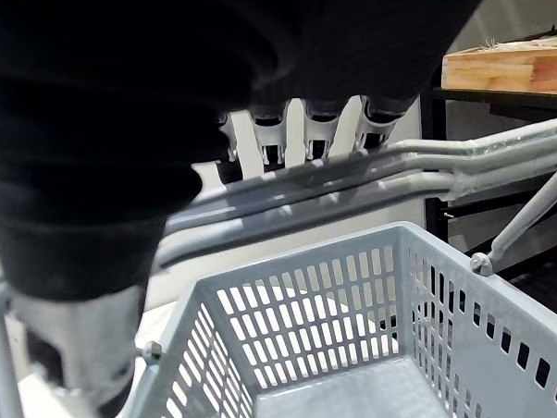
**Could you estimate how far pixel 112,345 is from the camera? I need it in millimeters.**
79

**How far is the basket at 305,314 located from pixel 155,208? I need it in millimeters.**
294

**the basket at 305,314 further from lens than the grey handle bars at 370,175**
yes

